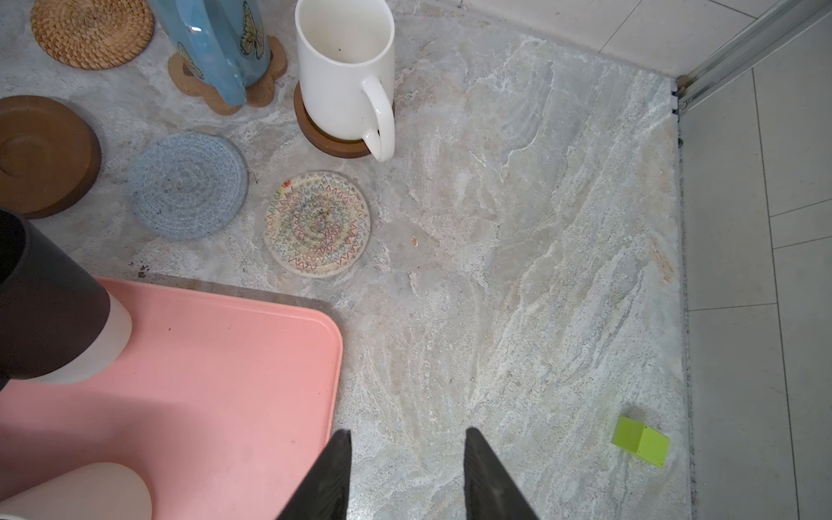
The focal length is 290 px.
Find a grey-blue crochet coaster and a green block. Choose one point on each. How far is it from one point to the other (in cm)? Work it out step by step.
Grey-blue crochet coaster: at (189, 176), depth ≈ 28.8 cm
Green block: at (637, 437), depth ≈ 29.2 cm
Difference across the image ≈ 50.7 cm
Depth difference = 29.2 − 28.8 = 0.4 cm
Total distance = √(difference across the image² + depth difference²) = √(50.7² + 0.4²) = 50.7 cm
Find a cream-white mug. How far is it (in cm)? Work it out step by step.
Position in the image: (345, 29)
Opposite edges: (299, 80), (394, 80)
Apparent span = 394 − 299 = 95 px
Real span ≈ 8.6 cm
Distance = focal length × real span / apparent span = 290 × 8.6 / 95 = 26.3 cm
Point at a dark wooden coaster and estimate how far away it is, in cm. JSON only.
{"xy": [261, 89], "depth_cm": 31.6}
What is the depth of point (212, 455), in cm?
25.5
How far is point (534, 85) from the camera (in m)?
0.383
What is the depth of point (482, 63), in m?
0.376
